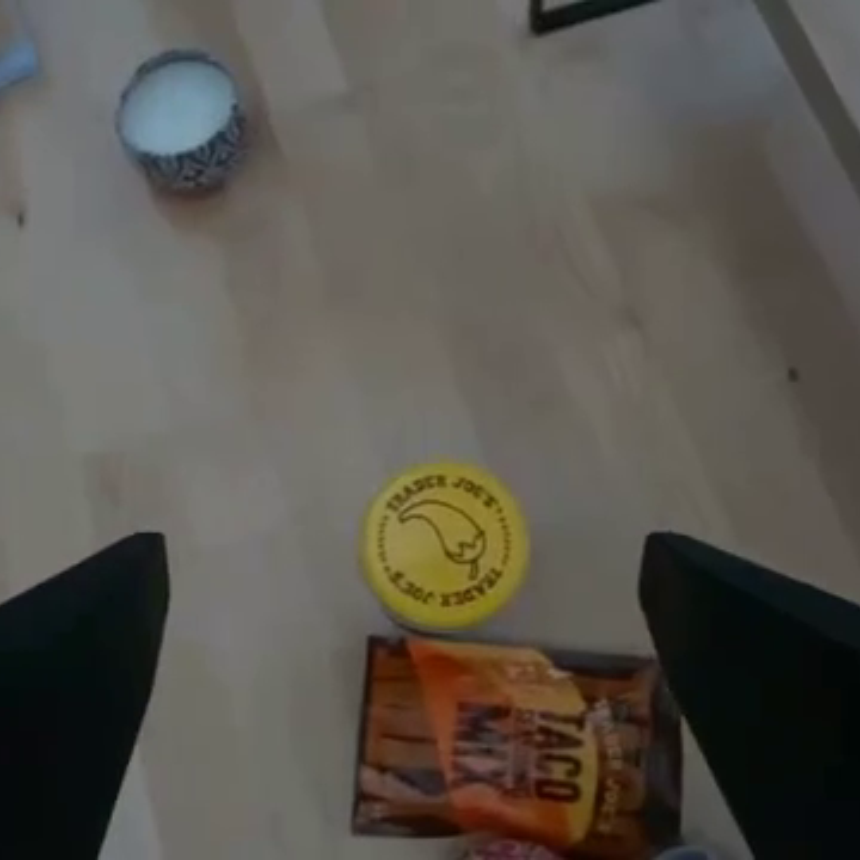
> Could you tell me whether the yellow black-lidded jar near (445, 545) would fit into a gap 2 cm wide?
no
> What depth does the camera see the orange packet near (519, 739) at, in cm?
Its depth is about 29 cm.
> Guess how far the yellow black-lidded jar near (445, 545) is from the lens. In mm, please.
Close to 220 mm.
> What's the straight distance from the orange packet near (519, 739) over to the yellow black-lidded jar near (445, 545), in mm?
Roughly 119 mm.
